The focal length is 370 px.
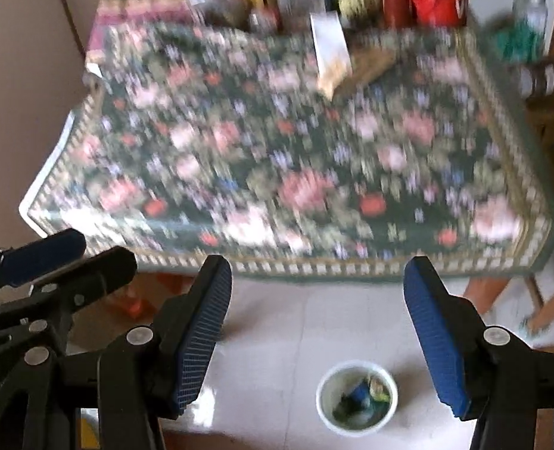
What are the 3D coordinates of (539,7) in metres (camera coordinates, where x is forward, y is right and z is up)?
(0.628, 0.660, 0.532)

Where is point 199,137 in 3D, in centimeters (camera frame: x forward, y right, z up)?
(49.6, -10.9, 11.9)

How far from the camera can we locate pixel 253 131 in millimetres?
477

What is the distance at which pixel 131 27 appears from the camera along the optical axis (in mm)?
613

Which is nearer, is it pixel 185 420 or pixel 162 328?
pixel 162 328

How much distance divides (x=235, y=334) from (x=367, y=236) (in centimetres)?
82.9

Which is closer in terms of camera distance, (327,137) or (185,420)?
(327,137)

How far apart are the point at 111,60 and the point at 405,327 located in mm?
998

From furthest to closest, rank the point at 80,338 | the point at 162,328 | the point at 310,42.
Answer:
1. the point at 80,338
2. the point at 310,42
3. the point at 162,328

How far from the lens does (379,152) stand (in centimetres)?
40.7

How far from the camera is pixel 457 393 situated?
71 mm

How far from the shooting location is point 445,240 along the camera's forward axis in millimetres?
338

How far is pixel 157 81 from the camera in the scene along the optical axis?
0.61 m

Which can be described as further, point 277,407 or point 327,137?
point 277,407

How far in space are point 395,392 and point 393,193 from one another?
571mm

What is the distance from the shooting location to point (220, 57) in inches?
24.44

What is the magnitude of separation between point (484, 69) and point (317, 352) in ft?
2.73

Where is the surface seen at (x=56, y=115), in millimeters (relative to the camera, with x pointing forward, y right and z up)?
(991, -720, 320)

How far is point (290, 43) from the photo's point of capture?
0.58 m

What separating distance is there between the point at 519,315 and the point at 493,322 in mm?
89

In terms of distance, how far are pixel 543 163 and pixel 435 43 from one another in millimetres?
295

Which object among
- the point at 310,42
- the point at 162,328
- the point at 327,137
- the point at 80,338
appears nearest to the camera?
the point at 162,328

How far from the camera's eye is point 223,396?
0.99m
